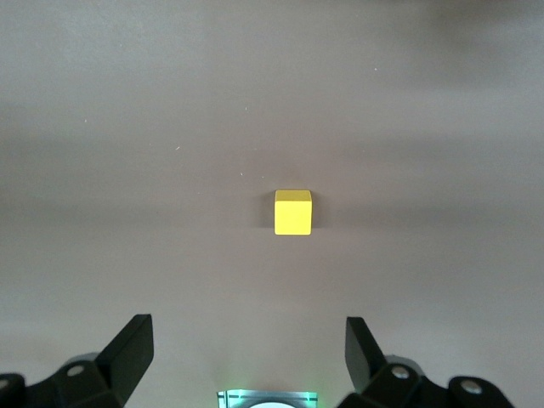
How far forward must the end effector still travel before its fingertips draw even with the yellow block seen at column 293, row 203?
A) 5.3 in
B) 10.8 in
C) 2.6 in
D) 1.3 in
B
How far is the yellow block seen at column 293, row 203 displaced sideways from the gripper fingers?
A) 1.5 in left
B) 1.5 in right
B
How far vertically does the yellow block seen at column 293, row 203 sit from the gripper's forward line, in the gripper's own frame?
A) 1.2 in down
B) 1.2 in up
B
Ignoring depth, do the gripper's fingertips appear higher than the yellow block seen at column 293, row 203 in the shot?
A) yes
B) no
B
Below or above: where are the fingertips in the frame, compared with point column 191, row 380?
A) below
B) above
B
